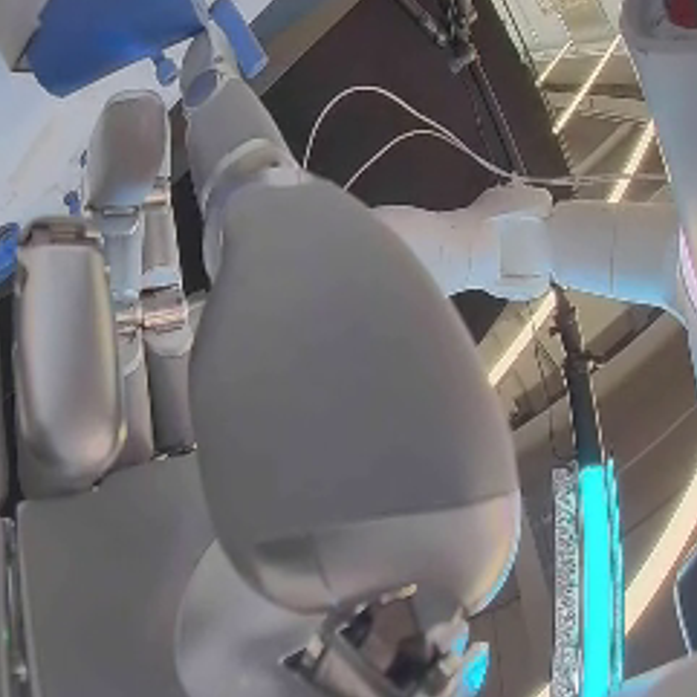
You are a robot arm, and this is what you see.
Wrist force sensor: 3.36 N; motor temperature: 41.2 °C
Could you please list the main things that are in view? Grey robotic hand, blue pieces, white robot arm, white cables, dark panel, light strips, cyan bar
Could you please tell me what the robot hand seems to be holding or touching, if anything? Possibly a blue object at its fingertip
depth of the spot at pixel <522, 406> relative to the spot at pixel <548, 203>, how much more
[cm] 289 cm
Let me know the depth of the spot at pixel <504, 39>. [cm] 129 cm
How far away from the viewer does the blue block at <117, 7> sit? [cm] 7 cm
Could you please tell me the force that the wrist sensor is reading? 3.36 N
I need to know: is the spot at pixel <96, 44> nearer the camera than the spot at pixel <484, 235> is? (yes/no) yes
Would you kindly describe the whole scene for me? A grey robotic hand with jointed fingers fills much of the view, with some blue pieces near a pale surface at the upper left. Behind it are a white robot arm, thin white cables and a dark panel. Bright strips of light and a glowing cyan bar can be seen on the right.
